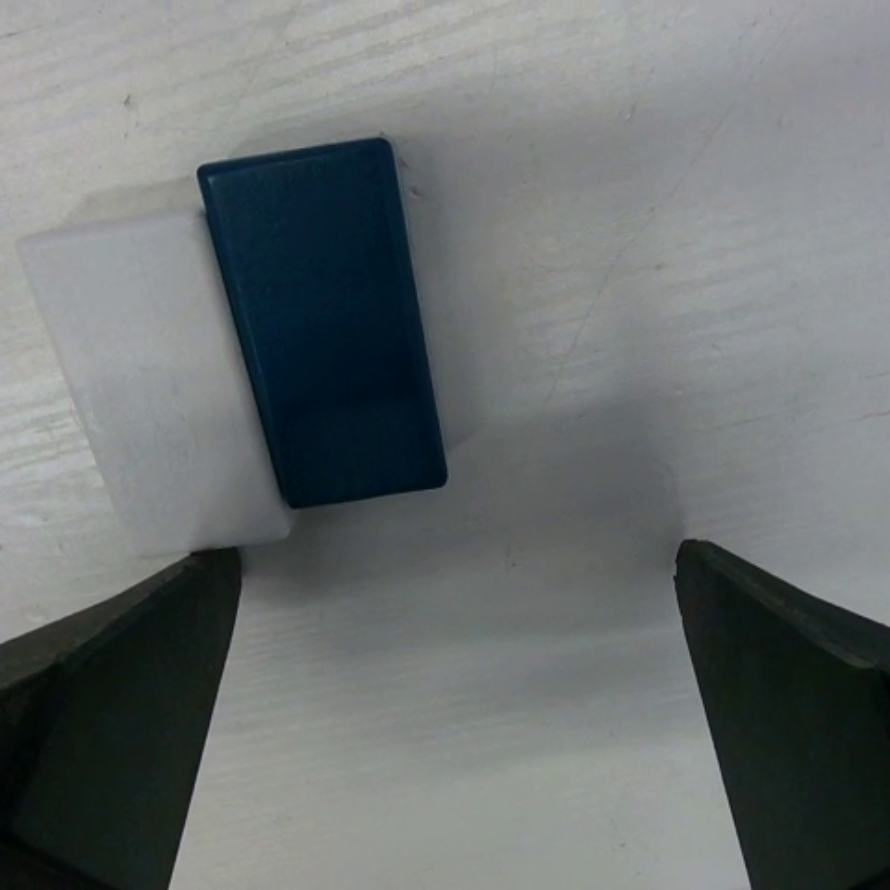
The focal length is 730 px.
**Question:** Would shifting the gripper to the left, as the camera sees it, shrink its sideways misalignment with the white block at (130,297)?
A: yes B: no
**Answer:** A

**Question:** If a robot mixed up left and right and fetched what it thought was the right one of the dark blue block at (308,223) and the white block at (130,297) in this image, which would it bring, the white block at (130,297) or the dark blue block at (308,223)?
A: the white block B: the dark blue block
**Answer:** A

**Question:** If you had to point to where the dark blue block at (308,223) is, would you point left or right of centre?
A: left B: right
**Answer:** A

